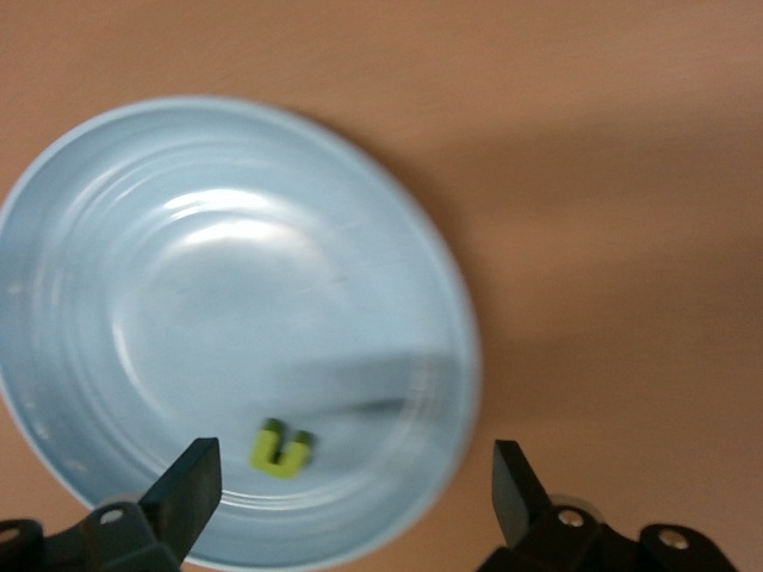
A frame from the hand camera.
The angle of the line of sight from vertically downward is 17°.
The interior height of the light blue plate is 0.9 in.
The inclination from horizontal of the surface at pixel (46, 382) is 41°.
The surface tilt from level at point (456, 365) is 51°.
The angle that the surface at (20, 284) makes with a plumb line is 37°.
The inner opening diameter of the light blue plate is 7.5 in.
